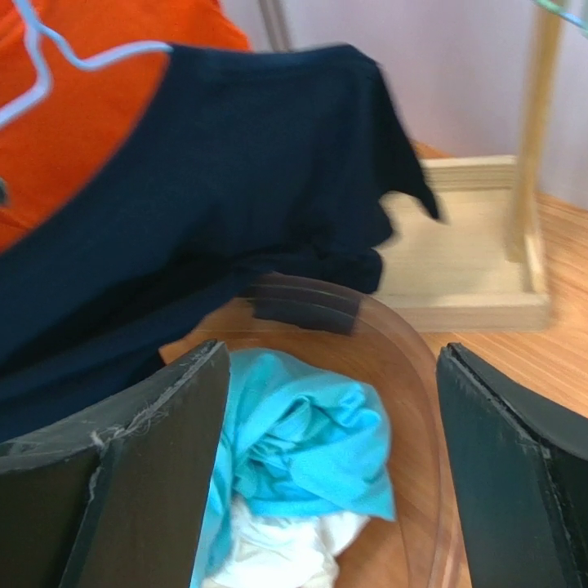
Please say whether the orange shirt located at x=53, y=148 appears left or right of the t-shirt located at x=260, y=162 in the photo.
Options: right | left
left
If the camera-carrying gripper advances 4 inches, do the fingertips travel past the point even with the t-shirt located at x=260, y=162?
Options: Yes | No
No
